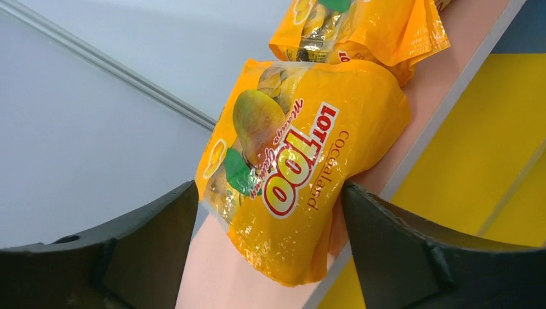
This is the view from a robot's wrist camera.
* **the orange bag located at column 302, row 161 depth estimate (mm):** 146
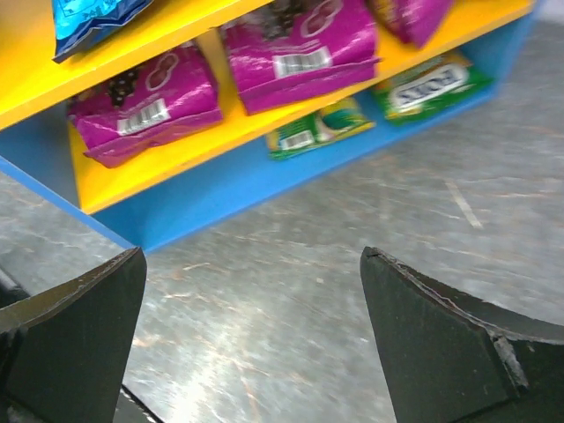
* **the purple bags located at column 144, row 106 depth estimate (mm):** 331
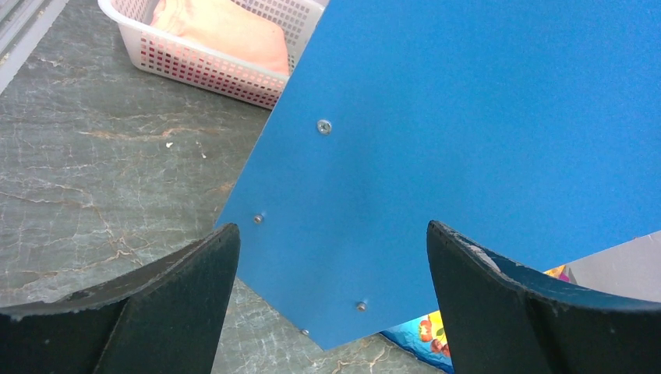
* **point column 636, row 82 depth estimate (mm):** 134
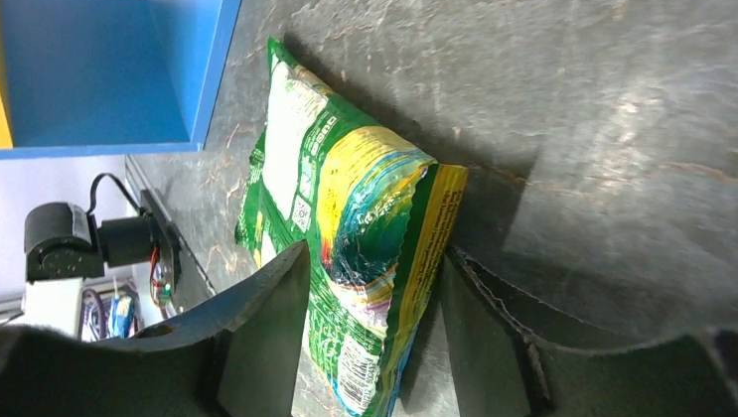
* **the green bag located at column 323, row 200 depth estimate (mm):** 163
